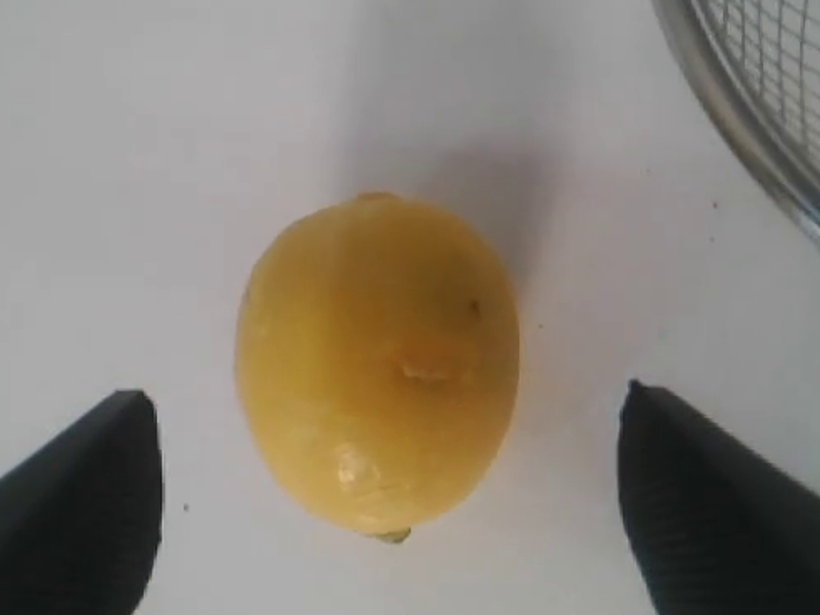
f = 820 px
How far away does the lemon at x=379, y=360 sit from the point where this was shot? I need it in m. approximately 0.149 metres
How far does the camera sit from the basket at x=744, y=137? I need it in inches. approximately 4.9 inches
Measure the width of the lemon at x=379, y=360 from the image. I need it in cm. approximately 5.9 centimetres
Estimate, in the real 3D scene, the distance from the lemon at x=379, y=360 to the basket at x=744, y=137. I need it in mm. approximately 71 millimetres
